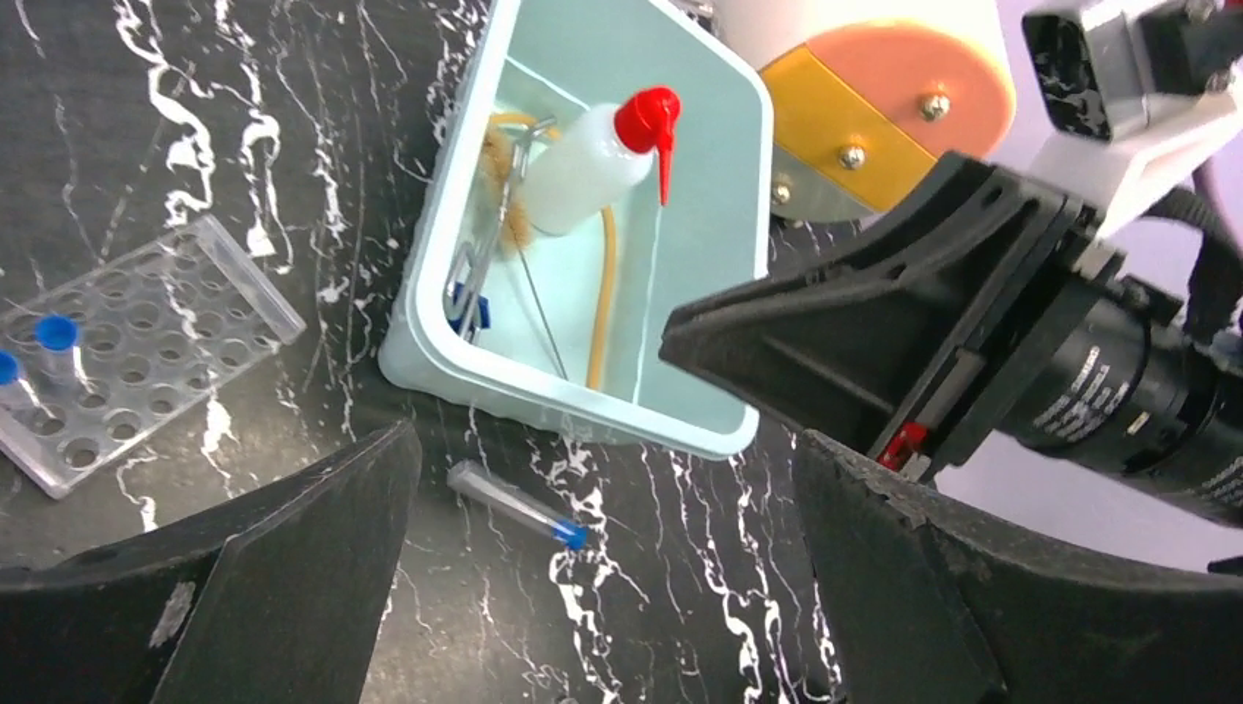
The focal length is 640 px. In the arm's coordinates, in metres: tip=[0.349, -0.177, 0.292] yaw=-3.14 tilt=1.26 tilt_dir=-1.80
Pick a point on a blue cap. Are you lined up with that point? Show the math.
Blue cap: pixel (57, 329)
Spot straight below the gripper: (317, 505)
Offset right in the image ≈ -0.122 m
Offset up in the image ≈ 0.055 m
Image right, in the arm's axes = (cos(yaw), sin(yaw)) = (cos(-3.14), sin(-3.14)) = (-1.000, -0.002)
Image up, in the arm's axes = (-sin(yaw), cos(yaw)) = (0.002, -1.000)
Move = offset right × image right + offset up × image up = -0.122 × (-1.000, -0.002) + 0.055 × (0.002, -1.000) = (0.122, -0.055) m
Target = tip + move = (0.349, -0.177) + (0.122, -0.055) = (0.471, -0.232) m
Distance to move = √(0.122² + (-0.055)²) = 0.134 m
Lined up (within 0.02 m)? 0.134 ≥ 0.02, so no
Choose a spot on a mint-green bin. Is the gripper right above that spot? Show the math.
Mint-green bin: pixel (567, 55)
Spot straight below the gripper: (317, 505)
Offset right in the image ≈ 0.111 m
Offset up in the image ≈ 0.323 m
Image right, in the arm's axes = (cos(yaw), sin(yaw)) = (cos(-3.14), sin(-3.14)) = (-1.000, -0.002)
Image up, in the arm's axes = (-sin(yaw), cos(yaw)) = (0.002, -1.000)
Move = offset right × image right + offset up × image up = 0.111 × (-1.000, -0.002) + 0.323 × (0.002, -1.000) = (-0.110, -0.323) m
Target = tip + move = (0.349, -0.177) + (-0.110, -0.323) = (0.239, -0.500) m
Distance to move = √((-0.110)² + (-0.323)²) = 0.341 m
Lined up (within 0.02 m)? 0.341 ≥ 0.02, so no
